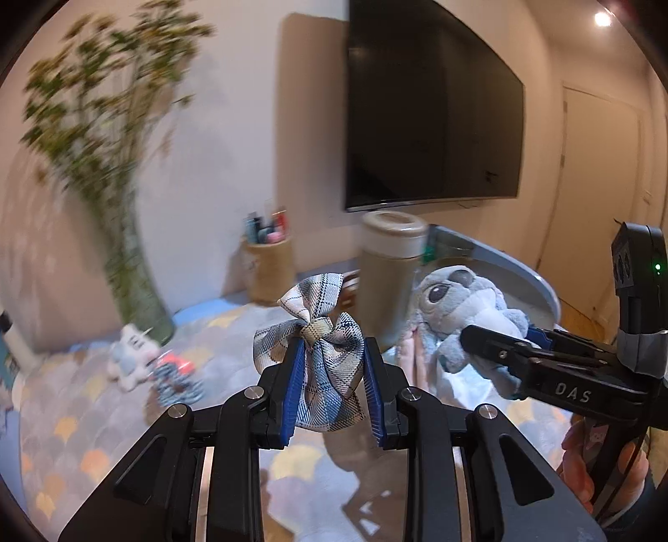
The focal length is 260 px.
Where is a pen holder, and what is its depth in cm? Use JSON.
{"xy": [270, 264], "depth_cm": 40.7}
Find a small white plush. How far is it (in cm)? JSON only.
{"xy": [135, 350], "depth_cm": 27.5}
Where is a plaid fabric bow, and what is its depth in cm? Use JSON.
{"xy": [335, 347], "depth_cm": 12.1}
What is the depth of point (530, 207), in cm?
139.5
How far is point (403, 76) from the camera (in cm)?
35.9
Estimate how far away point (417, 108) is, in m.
0.409
